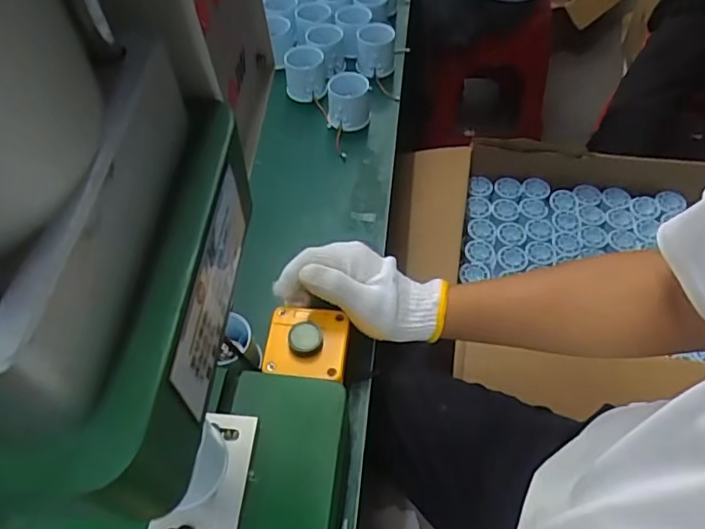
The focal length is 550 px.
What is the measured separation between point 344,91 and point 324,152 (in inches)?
3.15

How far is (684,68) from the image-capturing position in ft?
3.673

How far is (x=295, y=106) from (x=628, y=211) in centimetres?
75.6

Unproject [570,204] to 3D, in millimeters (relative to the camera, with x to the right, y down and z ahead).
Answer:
(456, -126, 1142)

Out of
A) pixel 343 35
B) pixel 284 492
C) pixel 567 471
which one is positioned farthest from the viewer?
pixel 343 35

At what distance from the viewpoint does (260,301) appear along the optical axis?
668 millimetres

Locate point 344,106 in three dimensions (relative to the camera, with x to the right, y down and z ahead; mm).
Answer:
(-10, -195, 677)

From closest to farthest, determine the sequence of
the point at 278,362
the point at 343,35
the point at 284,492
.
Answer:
the point at 284,492, the point at 278,362, the point at 343,35

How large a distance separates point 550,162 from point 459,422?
648 mm

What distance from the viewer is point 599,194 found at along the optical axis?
1147mm

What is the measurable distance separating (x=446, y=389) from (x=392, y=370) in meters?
0.073

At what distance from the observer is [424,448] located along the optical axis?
27.17 inches

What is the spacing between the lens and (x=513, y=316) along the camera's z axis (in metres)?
0.495

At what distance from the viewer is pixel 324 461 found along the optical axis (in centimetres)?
40.7

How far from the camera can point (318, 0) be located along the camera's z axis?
0.821 metres

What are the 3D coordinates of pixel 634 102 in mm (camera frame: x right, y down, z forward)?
(601, -344, 1165)

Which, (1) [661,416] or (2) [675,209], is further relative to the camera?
(2) [675,209]

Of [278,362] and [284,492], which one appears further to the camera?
[278,362]

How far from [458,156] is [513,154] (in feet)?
0.360

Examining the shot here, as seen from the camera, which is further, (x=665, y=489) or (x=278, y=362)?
(x=278, y=362)

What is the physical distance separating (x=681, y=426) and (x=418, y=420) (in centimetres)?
38.9

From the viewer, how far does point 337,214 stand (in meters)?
0.632

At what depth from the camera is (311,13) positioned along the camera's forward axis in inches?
31.57
